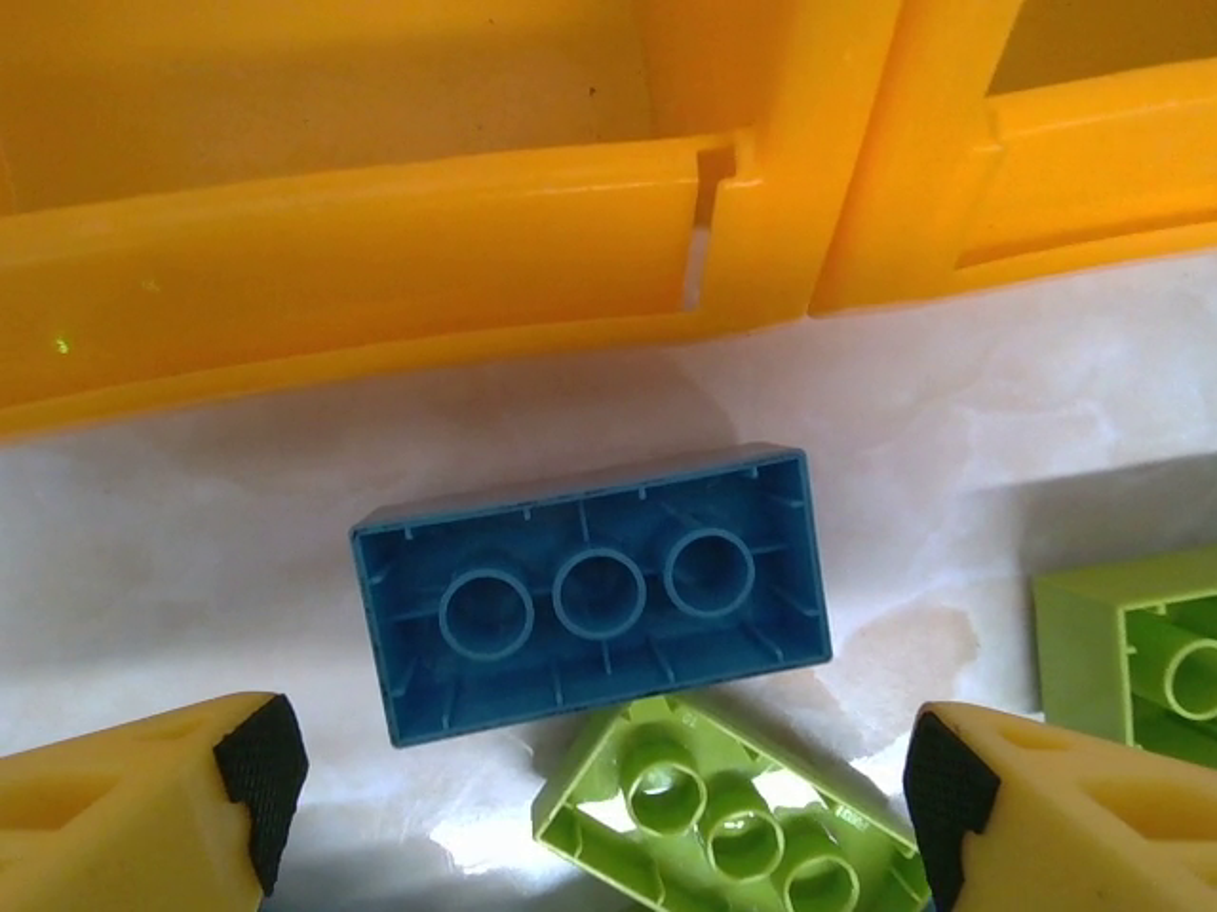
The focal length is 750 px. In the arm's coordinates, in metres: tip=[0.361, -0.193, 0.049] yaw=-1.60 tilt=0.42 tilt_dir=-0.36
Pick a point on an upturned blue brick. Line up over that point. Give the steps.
Upturned blue brick: pixel (590, 593)
Spot straight below the gripper: (590, 700)
Offset right in the image ≈ 0.001 m
Offset up in the image ≈ 0.013 m
Image right, in the arm's axes = (cos(yaw), sin(yaw)) = (cos(-1.60), sin(-1.60)) = (-0.029, -1.000)
Image up, in the arm's axes = (-sin(yaw), cos(yaw)) = (1.000, -0.029)
Move = offset right * image right + offset up * image up = 0.001 * (-0.029, -1.000) + 0.013 * (1.000, -0.029) = (0.013, -0.001) m
Target = tip + move = (0.361, -0.193) + (0.013, -0.001) = (0.374, -0.194) m
Distance to move = sqrt(0.013^2 + (-0.001)^2) = 0.013 m
Lined up already (within 0.02 m)? 0.013 < 0.02, so yes
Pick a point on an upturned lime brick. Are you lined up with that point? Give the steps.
Upturned lime brick: pixel (733, 808)
Spot straight below the gripper: (590, 700)
Offset right in the image ≈ 0.025 m
Offset up in the image ≈ -0.024 m
Image right, in the arm's axes = (cos(yaw), sin(yaw)) = (cos(-1.60), sin(-1.60)) = (-0.029, -1.000)
Image up, in the arm's axes = (-sin(yaw), cos(yaw)) = (1.000, -0.029)
Move = offset right * image right + offset up * image up = 0.025 * (-0.029, -1.000) + (-0.024) * (1.000, -0.029) = (-0.025, -0.024) m
Target = tip + move = (0.361, -0.193) + (-0.025, -0.024) = (0.336, -0.217) m
Distance to move = sqrt((-0.025)^2 + (-0.024)^2) = 0.035 m
Lined up (within 0.02 m)? 0.035 >= 0.02, so no
